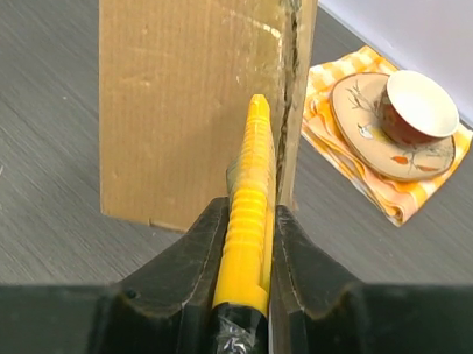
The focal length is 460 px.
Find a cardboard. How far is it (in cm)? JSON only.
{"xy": [202, 32], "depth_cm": 20.6}
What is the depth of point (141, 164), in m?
0.227
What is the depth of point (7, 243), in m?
0.430
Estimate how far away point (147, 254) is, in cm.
46.8
